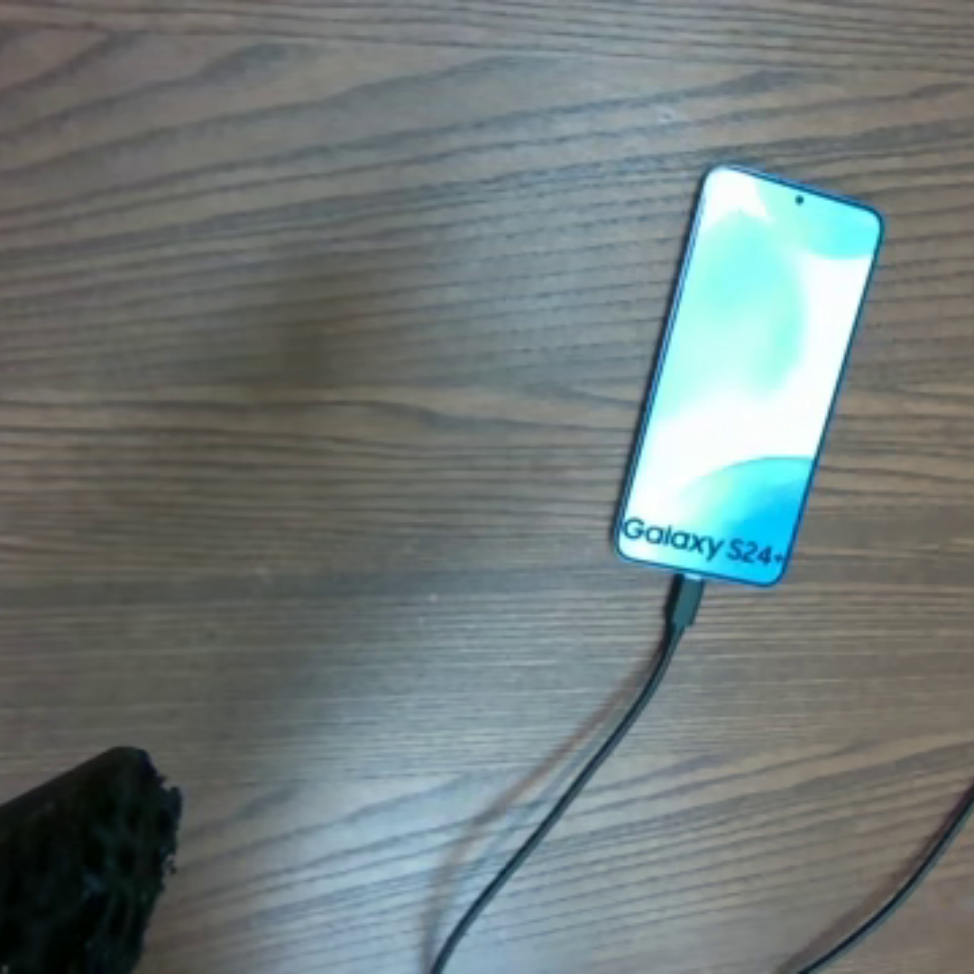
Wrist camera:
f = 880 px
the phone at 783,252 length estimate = 0.158 m
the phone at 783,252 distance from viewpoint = 0.340 m
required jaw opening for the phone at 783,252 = 0.074 m
